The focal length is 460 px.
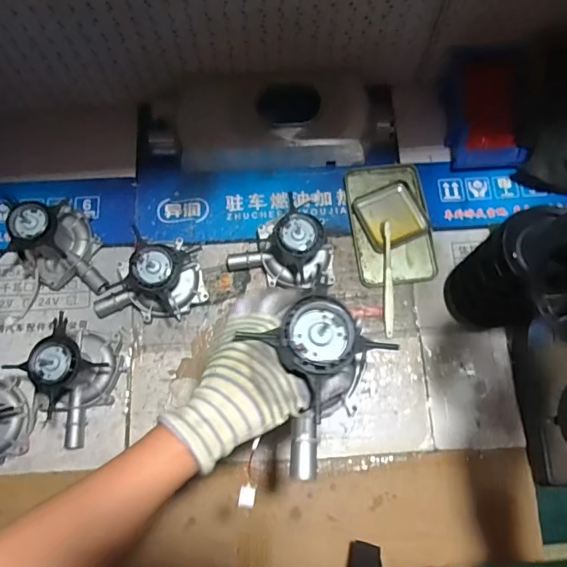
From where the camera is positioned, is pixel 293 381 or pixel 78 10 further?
pixel 78 10

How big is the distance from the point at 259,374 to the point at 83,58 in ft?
1.912

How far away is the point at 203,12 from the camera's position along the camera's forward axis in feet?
2.029

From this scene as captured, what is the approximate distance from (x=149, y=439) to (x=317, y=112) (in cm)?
53.6

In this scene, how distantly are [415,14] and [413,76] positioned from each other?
0.102 metres

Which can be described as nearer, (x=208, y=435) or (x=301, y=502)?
(x=208, y=435)

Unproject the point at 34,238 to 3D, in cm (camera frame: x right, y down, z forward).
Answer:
(-33.1, -6.1, 60.7)

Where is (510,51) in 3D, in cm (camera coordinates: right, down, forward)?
(33.4, -34.1, 67.0)

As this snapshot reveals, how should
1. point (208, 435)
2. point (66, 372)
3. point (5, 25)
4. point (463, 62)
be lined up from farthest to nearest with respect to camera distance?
point (463, 62) > point (5, 25) > point (66, 372) > point (208, 435)

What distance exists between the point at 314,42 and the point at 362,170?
203 mm

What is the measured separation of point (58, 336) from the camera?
0.576 meters

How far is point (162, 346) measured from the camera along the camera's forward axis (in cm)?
66.3

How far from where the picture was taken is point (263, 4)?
607mm

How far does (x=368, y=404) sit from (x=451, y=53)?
0.541 m

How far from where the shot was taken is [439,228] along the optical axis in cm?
71.0

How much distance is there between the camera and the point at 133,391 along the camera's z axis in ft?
2.125

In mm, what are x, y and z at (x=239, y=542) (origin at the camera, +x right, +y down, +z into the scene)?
(-57, 333, 584)

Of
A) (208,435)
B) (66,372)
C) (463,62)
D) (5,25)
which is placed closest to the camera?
(208,435)

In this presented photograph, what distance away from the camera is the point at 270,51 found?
2.241ft

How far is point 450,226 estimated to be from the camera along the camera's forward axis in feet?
2.337

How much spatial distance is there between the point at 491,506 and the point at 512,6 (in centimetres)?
68.1

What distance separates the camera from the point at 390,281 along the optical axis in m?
0.670

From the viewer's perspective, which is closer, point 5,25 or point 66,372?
point 66,372
